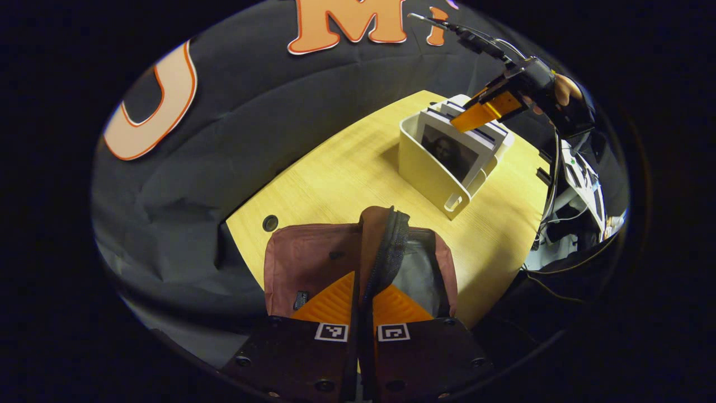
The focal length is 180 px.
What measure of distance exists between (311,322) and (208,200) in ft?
1.704

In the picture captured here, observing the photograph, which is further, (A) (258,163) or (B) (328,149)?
(B) (328,149)

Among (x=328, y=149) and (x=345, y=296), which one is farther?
(x=328, y=149)

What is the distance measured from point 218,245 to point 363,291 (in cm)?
56.2

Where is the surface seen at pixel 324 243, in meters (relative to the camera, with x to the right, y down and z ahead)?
(-0.069, 0.095, 0.376)

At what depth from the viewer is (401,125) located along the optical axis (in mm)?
357

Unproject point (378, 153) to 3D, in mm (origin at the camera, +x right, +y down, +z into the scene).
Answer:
(74, -195, 562)

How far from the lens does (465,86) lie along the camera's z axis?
0.696 m

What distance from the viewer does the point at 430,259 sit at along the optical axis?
384 mm

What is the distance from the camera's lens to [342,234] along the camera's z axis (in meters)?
0.384

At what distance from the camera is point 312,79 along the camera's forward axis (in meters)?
0.306

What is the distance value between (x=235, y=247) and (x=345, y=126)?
0.610 metres

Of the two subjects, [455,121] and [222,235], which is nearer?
[455,121]

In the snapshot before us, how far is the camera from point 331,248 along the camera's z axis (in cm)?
37.3

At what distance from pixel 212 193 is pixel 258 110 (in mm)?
285

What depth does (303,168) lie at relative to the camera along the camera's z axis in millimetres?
563

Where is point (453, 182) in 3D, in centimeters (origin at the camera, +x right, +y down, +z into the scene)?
(20.5, -5.5, 33.5)

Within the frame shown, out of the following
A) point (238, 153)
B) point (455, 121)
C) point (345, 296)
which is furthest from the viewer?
point (238, 153)

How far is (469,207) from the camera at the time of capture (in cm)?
45.3

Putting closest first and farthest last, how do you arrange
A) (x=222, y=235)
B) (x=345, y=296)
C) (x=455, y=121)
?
1. (x=345, y=296)
2. (x=455, y=121)
3. (x=222, y=235)

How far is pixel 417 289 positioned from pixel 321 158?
0.520 meters

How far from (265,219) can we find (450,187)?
510mm

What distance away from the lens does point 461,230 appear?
42.6 cm
